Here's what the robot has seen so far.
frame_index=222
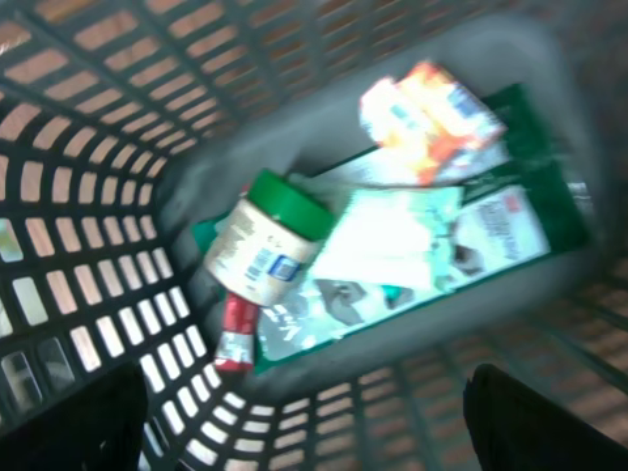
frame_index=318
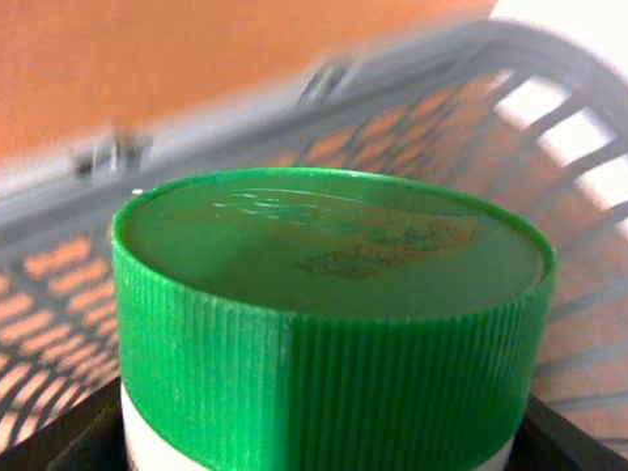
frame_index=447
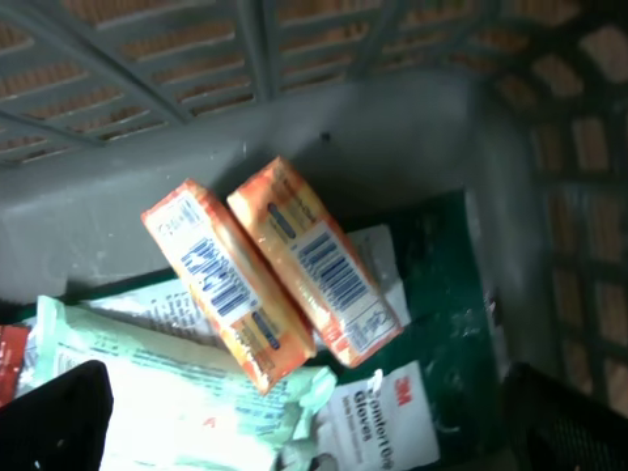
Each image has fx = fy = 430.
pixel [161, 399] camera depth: 7.1 inches
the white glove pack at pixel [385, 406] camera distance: 8.3 inches
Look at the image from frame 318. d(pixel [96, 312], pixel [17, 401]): 3.2 inches
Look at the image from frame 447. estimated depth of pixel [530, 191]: 7.7 inches
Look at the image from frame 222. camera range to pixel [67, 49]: 7.3 inches
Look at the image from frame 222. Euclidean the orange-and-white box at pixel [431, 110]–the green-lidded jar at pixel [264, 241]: 5.8 inches
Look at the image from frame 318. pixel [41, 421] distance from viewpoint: 11.2 inches
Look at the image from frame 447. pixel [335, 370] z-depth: 8.0 inches
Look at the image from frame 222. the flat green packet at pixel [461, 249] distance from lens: 13.6 inches
